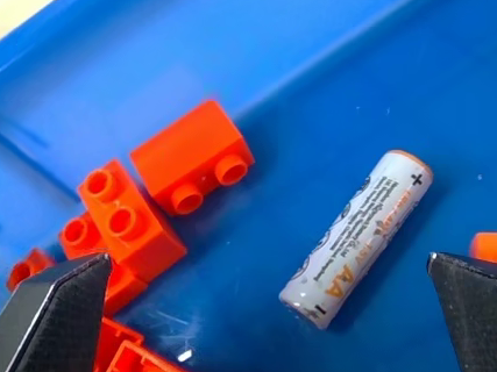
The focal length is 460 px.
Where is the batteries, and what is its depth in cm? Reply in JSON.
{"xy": [357, 237], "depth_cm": 12.8}
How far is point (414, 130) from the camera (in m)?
0.15
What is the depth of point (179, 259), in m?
0.15
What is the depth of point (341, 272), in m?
0.13
